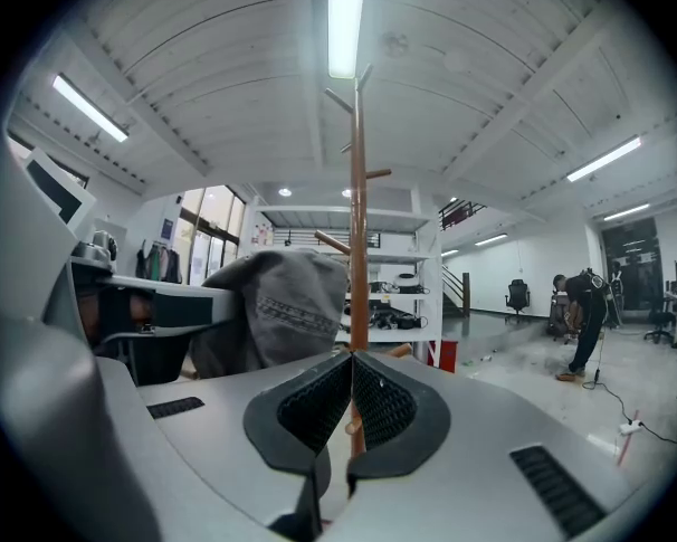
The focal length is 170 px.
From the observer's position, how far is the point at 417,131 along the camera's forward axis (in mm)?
1505

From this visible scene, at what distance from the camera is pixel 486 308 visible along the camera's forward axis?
3672 mm

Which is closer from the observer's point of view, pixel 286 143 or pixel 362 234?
pixel 362 234

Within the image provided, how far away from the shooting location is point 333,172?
2199 mm

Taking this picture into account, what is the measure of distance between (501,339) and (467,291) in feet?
6.354

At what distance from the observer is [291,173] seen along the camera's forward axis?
2217 millimetres

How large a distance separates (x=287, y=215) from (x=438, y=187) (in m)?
2.238

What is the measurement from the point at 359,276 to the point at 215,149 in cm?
292.4

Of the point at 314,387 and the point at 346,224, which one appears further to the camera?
the point at 346,224

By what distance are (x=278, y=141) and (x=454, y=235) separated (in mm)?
4781

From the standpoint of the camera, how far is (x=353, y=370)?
0.098 m

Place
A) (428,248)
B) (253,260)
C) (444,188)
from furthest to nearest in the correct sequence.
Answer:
(444,188) > (428,248) > (253,260)

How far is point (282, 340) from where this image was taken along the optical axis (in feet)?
0.373

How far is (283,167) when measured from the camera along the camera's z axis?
2.203m

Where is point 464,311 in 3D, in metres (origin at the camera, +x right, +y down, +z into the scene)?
(3.373, 1.098, 3.793)

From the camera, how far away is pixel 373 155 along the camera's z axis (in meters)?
2.043

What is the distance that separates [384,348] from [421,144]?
2.812m

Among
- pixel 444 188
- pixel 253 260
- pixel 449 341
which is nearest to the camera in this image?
pixel 253 260

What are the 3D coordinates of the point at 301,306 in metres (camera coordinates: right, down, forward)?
(-0.027, 0.026, 0.118)

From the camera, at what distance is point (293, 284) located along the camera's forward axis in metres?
0.120

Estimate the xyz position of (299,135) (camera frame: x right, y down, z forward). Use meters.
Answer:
(-0.499, -1.667, 1.738)

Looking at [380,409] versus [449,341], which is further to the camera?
[449,341]

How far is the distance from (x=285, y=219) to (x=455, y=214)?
4833 millimetres
